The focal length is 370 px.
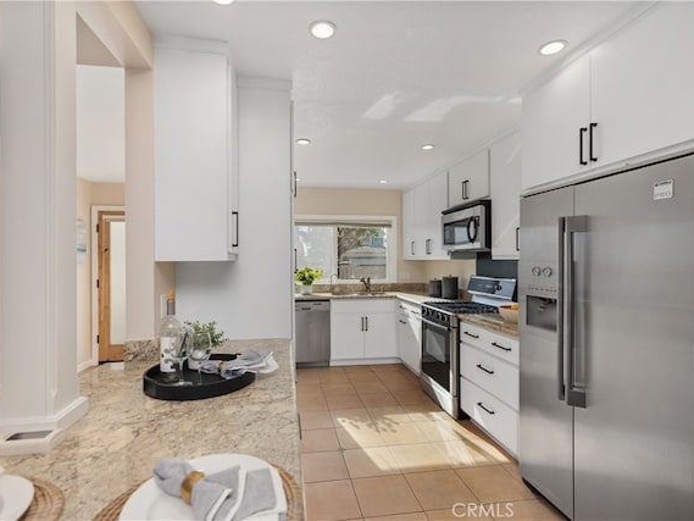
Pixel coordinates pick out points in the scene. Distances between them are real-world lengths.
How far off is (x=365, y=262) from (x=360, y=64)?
3.57m

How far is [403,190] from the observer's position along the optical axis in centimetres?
533

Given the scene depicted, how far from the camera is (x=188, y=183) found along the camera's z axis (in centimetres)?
169

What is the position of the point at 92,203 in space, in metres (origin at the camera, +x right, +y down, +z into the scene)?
(-3.27, -0.73, 4.63)

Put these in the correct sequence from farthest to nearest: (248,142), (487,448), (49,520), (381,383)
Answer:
(381,383) > (487,448) > (248,142) > (49,520)

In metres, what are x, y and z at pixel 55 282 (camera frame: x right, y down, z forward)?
(-0.79, 0.06, 0.98)

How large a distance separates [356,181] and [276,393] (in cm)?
377

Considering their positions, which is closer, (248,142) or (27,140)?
(27,140)

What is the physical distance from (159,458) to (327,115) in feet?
7.60

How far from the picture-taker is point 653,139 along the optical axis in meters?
1.45

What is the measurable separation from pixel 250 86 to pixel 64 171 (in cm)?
132

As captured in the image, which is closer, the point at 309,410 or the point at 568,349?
the point at 568,349

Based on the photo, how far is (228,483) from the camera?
2.29ft

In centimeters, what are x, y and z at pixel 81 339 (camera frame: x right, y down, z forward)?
(-328, 98, 445)

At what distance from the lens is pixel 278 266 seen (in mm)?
2134

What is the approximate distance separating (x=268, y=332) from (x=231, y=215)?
734 mm

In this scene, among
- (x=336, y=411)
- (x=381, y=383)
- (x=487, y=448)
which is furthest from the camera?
(x=381, y=383)

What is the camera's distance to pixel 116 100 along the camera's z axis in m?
2.44

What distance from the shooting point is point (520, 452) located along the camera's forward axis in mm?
2219

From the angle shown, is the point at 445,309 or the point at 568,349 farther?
the point at 445,309

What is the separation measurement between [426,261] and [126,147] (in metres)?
4.28

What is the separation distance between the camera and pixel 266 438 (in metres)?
0.96

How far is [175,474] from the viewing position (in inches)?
28.2
